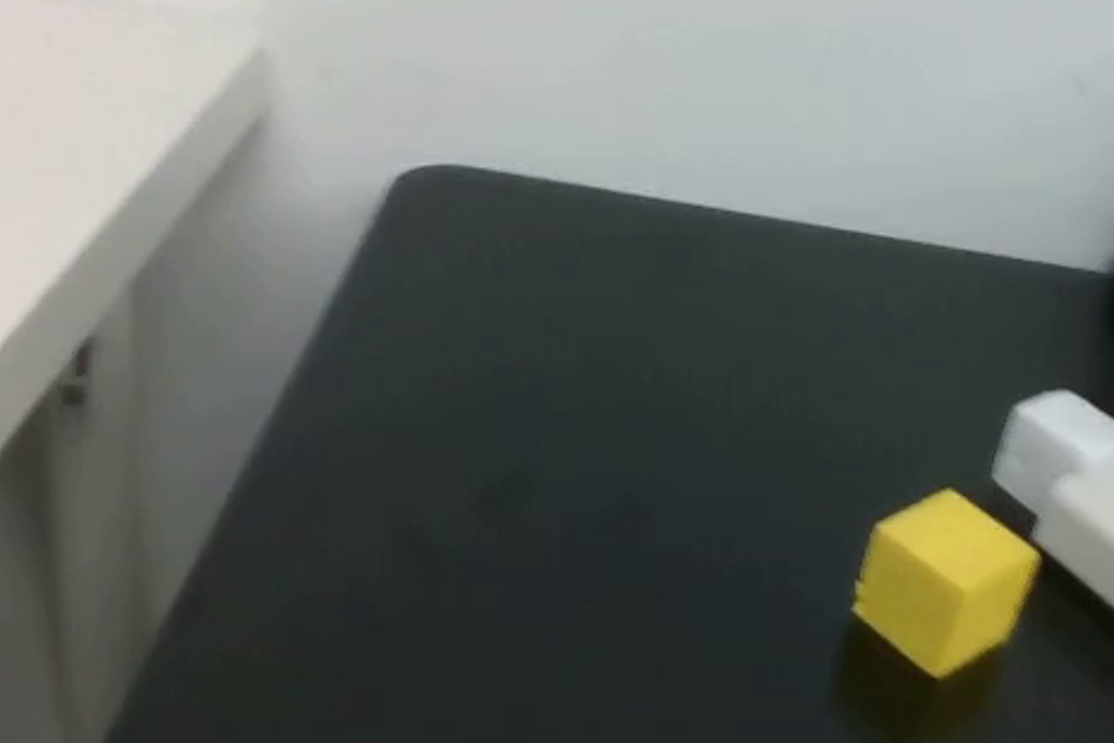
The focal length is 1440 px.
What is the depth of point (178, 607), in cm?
42.1
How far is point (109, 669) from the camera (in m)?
0.868
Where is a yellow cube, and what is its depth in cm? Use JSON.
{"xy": [945, 583], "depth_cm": 43.2}
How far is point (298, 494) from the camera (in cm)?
47.2
